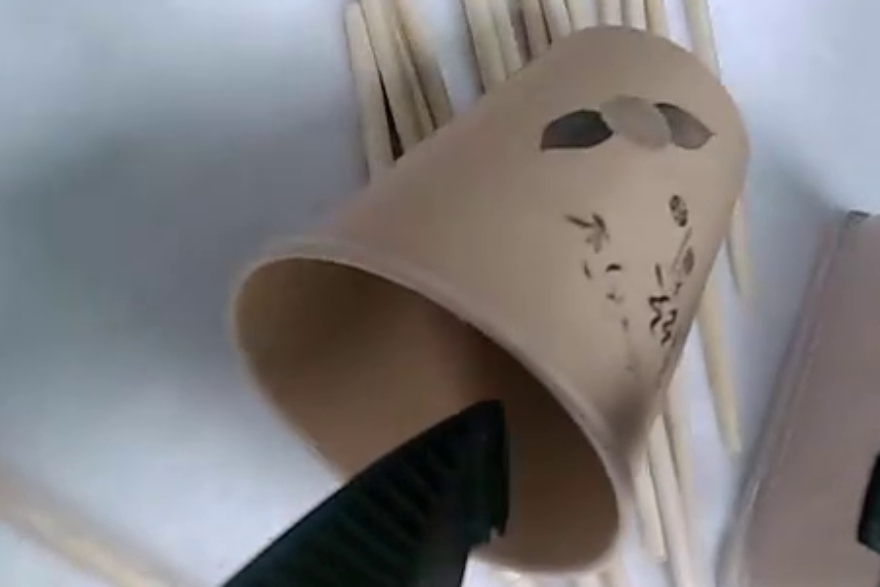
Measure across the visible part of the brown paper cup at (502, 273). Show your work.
True size ~ 5.7 cm
Endpoints: (336, 215), (685, 338)
Size in the image = sqrt((685 - 336)**2 + (338 - 215)**2) = 370 px
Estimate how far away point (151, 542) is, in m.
0.157
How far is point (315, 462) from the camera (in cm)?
17.7
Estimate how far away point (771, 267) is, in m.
0.270
